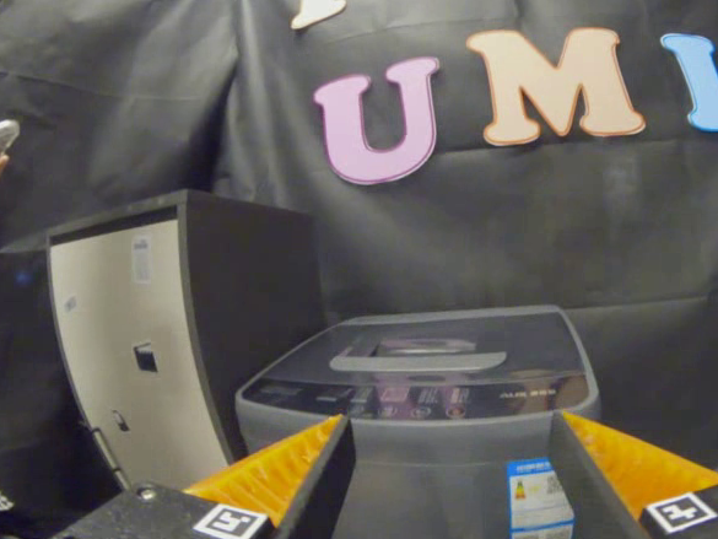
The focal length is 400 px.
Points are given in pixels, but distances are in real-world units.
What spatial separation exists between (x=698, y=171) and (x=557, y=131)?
0.266 meters

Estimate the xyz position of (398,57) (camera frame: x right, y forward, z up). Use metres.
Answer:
(0.050, 0.651, 0.451)

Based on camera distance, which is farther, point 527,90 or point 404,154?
point 404,154

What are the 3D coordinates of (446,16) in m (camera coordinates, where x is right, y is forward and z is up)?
(0.131, 0.608, 0.549)

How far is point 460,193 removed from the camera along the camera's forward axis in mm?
633

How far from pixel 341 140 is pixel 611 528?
74.2cm

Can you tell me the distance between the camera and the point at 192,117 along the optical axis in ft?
2.691

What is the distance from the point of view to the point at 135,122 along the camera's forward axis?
27.62 inches

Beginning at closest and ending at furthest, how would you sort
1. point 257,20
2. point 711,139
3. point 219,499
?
point 219,499
point 711,139
point 257,20

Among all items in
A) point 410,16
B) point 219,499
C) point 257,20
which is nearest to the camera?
point 219,499

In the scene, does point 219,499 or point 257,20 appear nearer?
point 219,499

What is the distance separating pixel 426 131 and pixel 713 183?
517 millimetres

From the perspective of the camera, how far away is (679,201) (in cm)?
49.5

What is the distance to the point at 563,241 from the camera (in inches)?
22.70

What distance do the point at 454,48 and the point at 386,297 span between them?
20.80 inches

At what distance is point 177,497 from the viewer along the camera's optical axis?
0.078m

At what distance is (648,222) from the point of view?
0.520 meters

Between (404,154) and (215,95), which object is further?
(215,95)

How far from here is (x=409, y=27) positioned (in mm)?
637

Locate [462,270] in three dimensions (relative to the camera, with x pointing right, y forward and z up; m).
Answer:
(0.168, 0.642, -0.003)

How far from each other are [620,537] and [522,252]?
1.949 ft

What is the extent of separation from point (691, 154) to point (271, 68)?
865mm

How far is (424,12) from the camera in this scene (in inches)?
24.63
